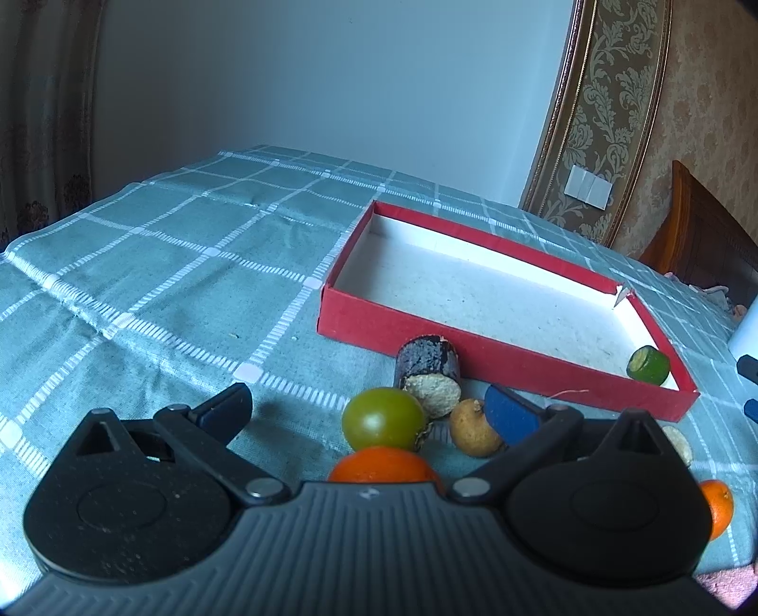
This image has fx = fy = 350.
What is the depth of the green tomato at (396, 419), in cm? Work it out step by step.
Real span ≈ 3.5 cm
Edges: (342, 419), (426, 419)
Span in pixels = 426 − 342 = 84 px
Depth = focal length × real span / span in pixels = 350 × 3.5 / 84 = 14.6 cm
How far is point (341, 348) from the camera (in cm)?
20.9
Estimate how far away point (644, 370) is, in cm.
22.9
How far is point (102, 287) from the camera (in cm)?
19.5
